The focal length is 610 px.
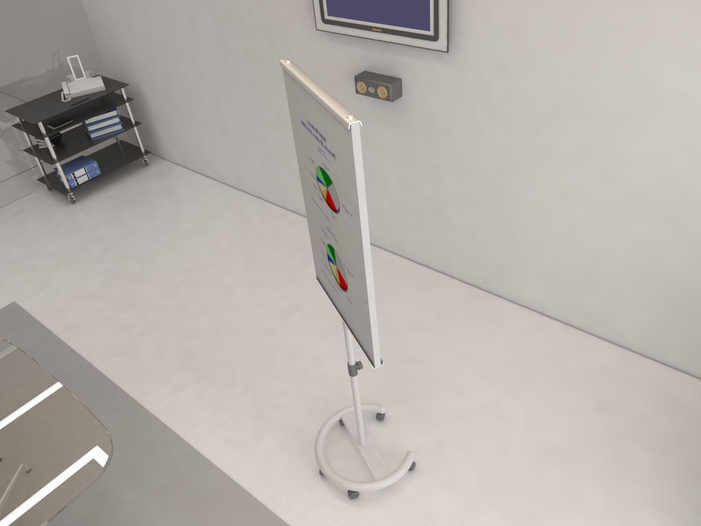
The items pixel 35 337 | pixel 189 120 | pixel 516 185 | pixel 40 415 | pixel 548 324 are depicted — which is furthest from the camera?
pixel 189 120

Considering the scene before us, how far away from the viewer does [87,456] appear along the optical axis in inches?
102

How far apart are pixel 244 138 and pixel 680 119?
3.46m

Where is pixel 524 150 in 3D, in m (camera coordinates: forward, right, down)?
(3.48, 1.00, -0.65)

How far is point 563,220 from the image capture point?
3.56 m

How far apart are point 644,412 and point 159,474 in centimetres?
270

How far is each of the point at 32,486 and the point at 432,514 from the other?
71.9 inches

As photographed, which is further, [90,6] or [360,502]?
[90,6]

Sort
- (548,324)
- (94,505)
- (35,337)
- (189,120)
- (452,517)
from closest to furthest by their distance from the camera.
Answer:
(452,517) → (94,505) → (548,324) → (35,337) → (189,120)

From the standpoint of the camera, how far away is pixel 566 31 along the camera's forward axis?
9.76 feet

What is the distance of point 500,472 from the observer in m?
3.17

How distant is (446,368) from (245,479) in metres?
1.36

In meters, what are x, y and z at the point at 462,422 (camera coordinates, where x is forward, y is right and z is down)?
(3.43, 0.63, 0.90)

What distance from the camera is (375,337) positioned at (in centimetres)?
235

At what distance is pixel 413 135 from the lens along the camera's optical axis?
13.0 ft

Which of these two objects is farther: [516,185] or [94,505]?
[516,185]

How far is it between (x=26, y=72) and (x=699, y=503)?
6.18 meters

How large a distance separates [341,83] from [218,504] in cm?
275

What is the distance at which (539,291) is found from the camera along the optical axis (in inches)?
156

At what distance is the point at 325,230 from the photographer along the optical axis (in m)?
2.48

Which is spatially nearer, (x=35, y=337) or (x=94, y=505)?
(x=94, y=505)

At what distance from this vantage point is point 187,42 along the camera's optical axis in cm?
505

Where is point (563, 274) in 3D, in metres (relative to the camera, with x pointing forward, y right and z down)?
(3.77, 1.32, 0.07)
